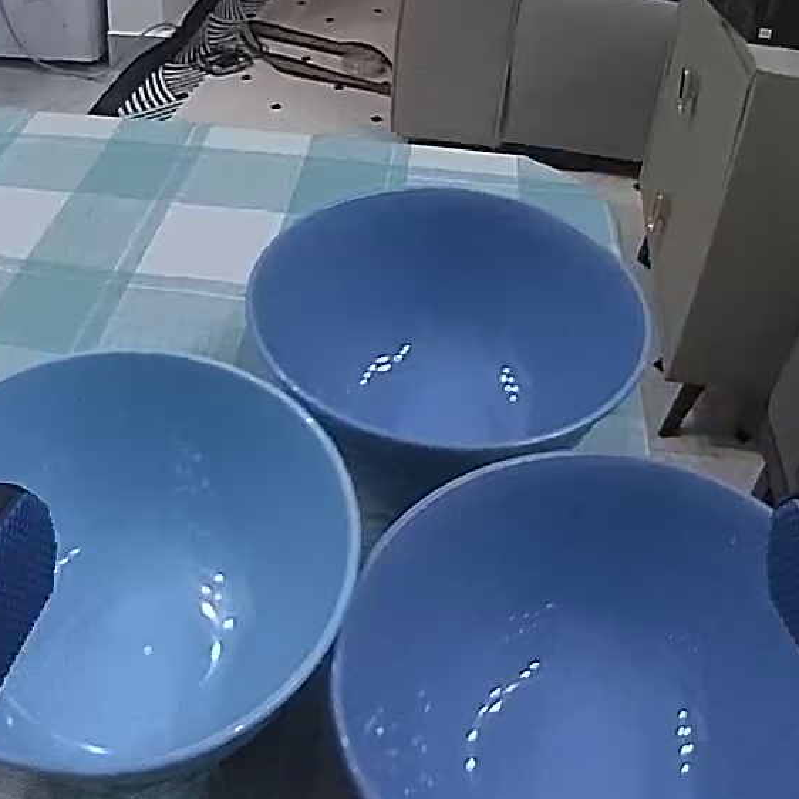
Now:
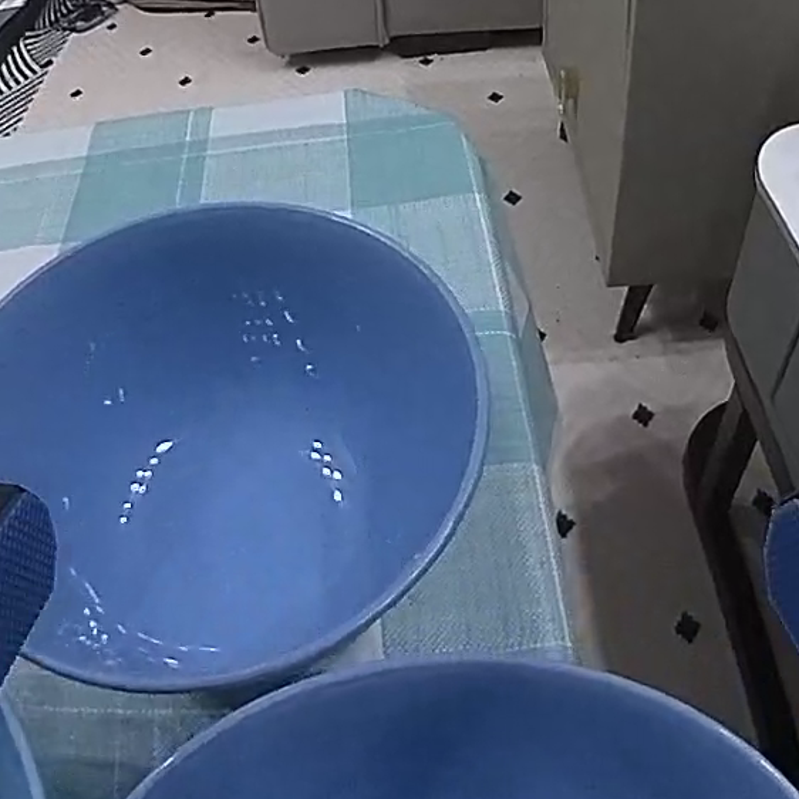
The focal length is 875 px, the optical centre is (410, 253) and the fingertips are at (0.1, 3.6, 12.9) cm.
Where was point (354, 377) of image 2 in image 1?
[520, 340]
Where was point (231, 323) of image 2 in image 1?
[421, 292]
